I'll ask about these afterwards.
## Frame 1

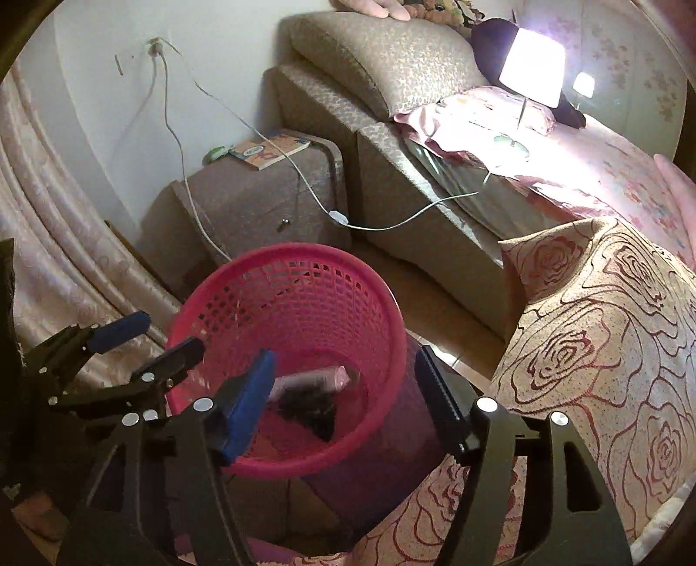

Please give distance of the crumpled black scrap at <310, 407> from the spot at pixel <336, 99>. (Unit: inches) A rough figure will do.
Around 32 inches.
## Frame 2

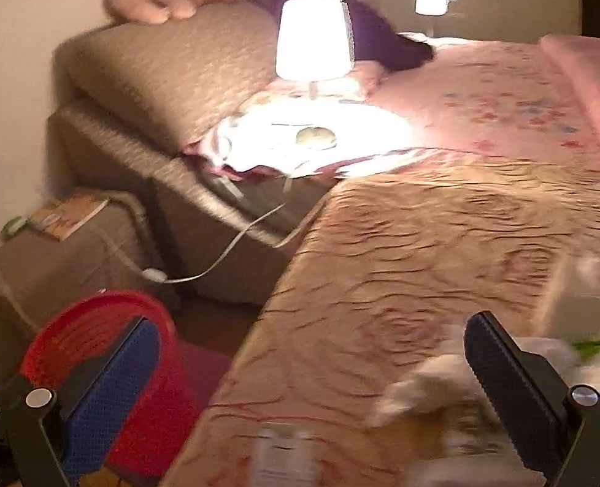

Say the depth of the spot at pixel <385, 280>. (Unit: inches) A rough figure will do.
Around 12 inches.
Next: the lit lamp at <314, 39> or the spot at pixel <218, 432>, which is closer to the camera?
The spot at pixel <218, 432>.
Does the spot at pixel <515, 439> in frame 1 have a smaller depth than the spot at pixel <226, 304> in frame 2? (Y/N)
Y.
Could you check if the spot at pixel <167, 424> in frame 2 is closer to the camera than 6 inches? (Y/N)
N.
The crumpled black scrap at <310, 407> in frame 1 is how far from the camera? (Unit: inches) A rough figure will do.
Around 11 inches.
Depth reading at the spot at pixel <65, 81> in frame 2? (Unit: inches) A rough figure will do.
Around 38 inches.
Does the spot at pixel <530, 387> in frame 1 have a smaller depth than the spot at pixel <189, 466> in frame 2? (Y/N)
Y.
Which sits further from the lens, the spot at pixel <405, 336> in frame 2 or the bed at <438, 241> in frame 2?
The bed at <438, 241> in frame 2.
